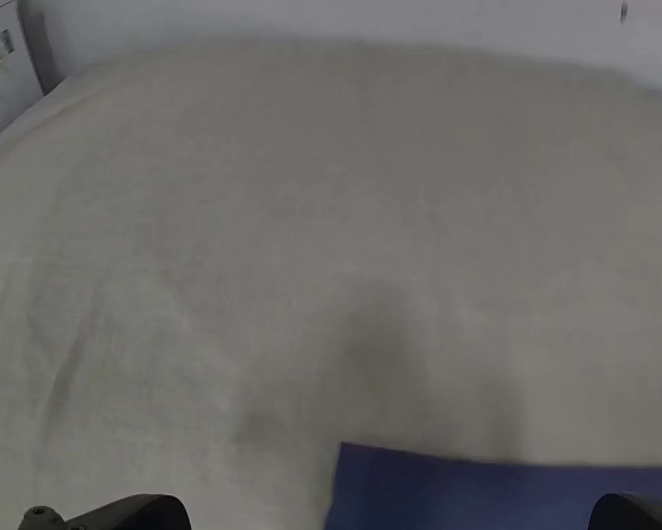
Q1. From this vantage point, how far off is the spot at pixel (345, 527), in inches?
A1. 6.2 inches.

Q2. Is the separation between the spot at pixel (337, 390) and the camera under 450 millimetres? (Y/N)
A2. Y.

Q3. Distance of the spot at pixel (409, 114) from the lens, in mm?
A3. 441 millimetres.

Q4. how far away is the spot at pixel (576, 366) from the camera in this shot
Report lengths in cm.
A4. 20.3 centimetres.

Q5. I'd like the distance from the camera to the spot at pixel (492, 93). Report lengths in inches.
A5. 19.7 inches.

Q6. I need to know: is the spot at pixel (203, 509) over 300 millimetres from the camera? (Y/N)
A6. N.

